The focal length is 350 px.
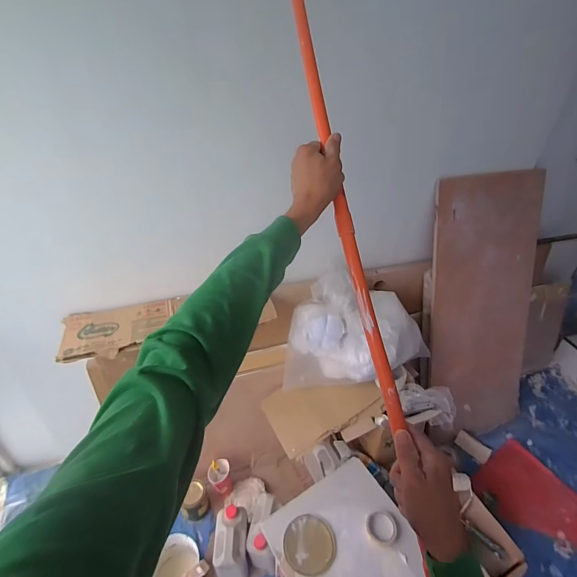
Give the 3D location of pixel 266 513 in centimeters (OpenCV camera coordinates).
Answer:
(-7.5, 80.7, 127.3)

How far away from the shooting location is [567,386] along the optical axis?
2116 mm

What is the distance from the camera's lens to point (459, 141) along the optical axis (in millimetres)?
1462

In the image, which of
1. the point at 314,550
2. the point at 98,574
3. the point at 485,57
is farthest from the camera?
the point at 485,57

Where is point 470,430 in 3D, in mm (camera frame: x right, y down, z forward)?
(944, 730, 1794)

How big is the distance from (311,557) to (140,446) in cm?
109.0

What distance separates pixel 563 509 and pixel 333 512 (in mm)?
1157

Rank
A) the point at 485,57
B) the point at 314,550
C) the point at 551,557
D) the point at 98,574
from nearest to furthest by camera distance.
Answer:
the point at 98,574, the point at 314,550, the point at 485,57, the point at 551,557

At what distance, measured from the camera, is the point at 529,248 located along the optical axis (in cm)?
161.1

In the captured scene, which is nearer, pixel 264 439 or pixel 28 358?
pixel 28 358

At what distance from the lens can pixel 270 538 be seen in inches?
43.96

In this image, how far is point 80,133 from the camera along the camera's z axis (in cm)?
108.0

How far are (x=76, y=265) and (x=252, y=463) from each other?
1.100 meters

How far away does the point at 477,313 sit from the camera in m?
1.618

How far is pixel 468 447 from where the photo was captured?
175.9cm

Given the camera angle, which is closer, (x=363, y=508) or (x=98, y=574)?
(x=98, y=574)

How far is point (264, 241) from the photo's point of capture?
42.1 centimetres

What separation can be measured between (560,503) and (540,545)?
23.1 centimetres

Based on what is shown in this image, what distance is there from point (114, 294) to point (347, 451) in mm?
1101

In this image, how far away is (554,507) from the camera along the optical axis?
60.00 inches

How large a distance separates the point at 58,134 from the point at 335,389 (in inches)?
49.10

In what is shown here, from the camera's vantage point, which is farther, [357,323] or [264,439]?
[264,439]

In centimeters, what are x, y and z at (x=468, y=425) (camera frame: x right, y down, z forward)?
(92.9, 70.1, 178.3)
